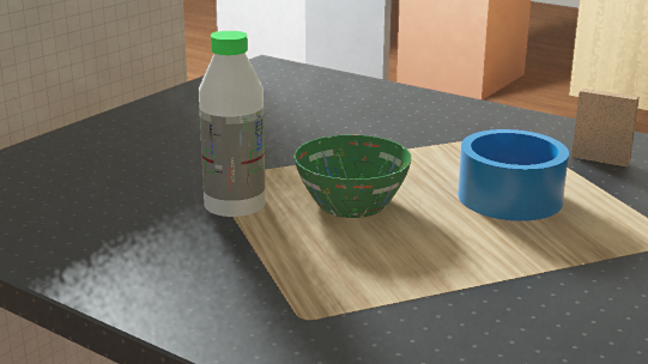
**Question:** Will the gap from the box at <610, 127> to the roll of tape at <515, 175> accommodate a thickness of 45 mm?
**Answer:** yep

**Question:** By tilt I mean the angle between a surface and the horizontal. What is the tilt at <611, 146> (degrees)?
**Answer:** 90 degrees

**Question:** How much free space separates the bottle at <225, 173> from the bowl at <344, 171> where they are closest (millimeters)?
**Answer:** 25 mm

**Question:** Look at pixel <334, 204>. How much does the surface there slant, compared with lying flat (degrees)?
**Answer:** 60 degrees

